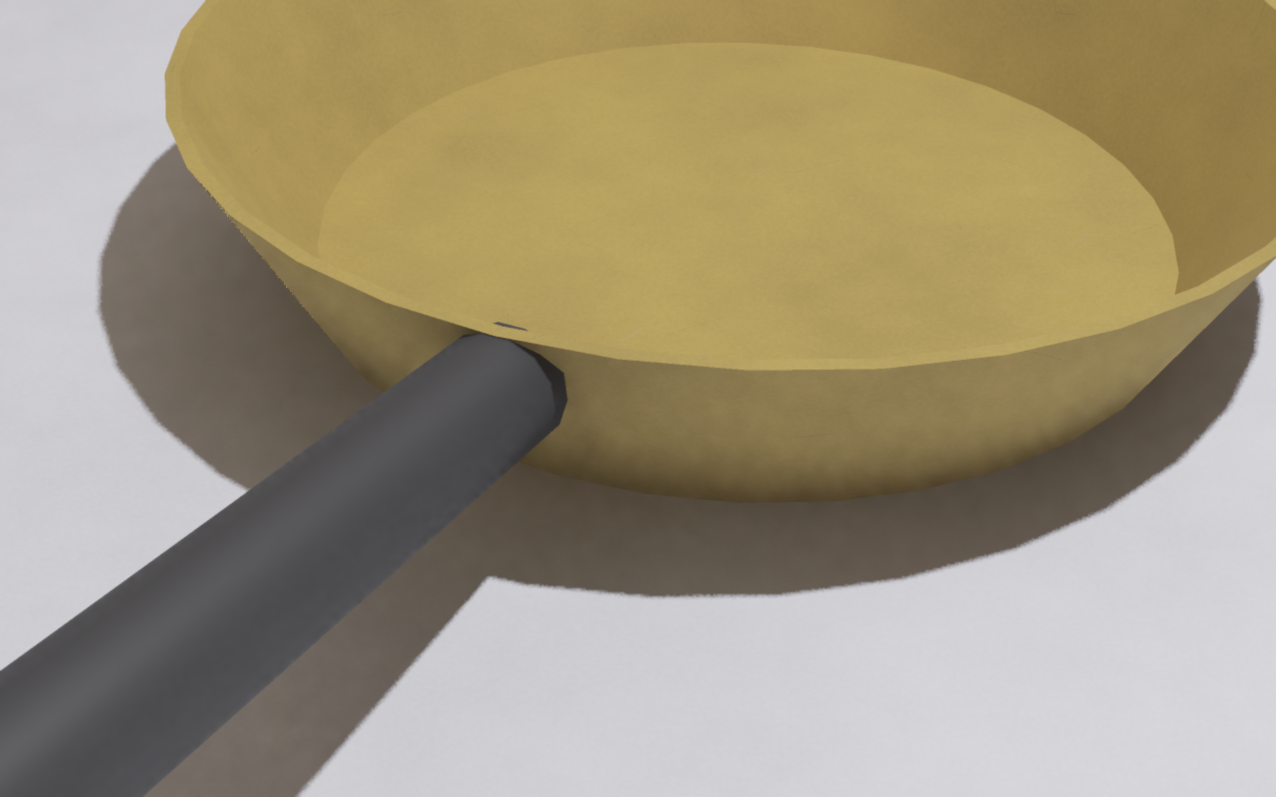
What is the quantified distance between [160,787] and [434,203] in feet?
0.573

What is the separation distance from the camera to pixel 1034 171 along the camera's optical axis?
1.460 ft

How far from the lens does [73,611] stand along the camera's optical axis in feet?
1.061

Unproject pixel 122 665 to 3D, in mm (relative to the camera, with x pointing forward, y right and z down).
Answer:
(221, -59, 31)

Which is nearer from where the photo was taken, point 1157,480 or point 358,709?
point 358,709

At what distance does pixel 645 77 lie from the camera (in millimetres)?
484

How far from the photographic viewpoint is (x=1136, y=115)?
17.66 inches

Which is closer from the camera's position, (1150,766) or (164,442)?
(1150,766)

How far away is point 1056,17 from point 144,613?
1.028ft

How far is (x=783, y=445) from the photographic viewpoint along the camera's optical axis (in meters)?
0.328

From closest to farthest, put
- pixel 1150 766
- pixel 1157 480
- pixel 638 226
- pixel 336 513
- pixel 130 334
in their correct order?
1. pixel 336 513
2. pixel 1150 766
3. pixel 1157 480
4. pixel 130 334
5. pixel 638 226

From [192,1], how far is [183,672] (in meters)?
0.342

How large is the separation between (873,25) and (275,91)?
158mm

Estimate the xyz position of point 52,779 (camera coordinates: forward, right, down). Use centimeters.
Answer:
(20.6, -6.2, 4.1)

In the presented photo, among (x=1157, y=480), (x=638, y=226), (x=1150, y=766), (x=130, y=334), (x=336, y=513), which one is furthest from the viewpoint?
(x=638, y=226)

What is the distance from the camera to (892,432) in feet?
1.073

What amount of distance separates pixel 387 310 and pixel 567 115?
156 mm

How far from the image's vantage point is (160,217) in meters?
0.432

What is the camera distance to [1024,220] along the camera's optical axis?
42.6cm

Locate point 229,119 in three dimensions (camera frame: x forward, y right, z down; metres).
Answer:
(0.402, -0.085, -0.058)

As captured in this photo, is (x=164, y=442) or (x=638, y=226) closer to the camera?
(x=164, y=442)

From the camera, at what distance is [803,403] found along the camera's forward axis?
315mm
